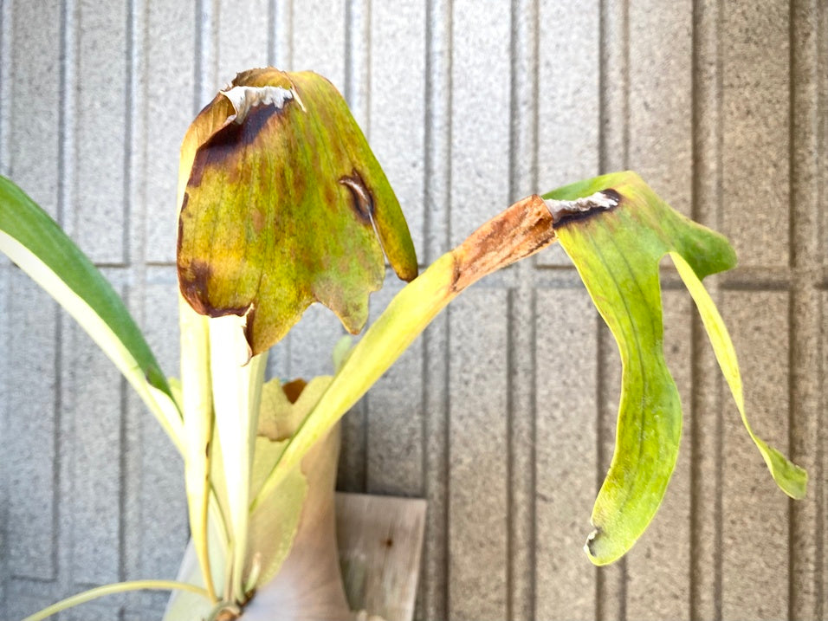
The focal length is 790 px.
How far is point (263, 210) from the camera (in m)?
0.334
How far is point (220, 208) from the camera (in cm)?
33.2
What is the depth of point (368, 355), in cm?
45.2
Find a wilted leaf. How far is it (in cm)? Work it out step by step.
Location: (638, 339)
Edge pixels: (635, 176), (642, 533)
Size in the image = sqrt((642 - 635)**2 + (533 - 176)**2) = 357 px
Actual size ~ 16.0 cm
Depth = focal length * actual size / size in the image = 790 * 16.0 / 357 = 35.4 cm
